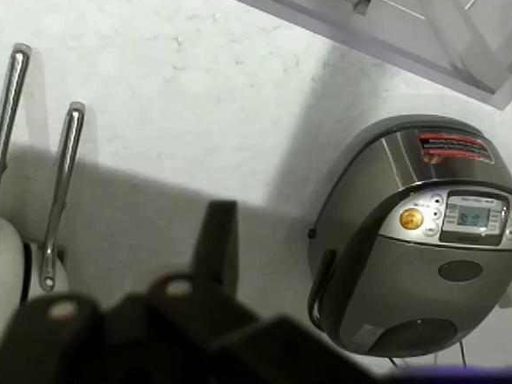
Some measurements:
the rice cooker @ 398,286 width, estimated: 26 cm
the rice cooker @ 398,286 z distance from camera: 78 cm
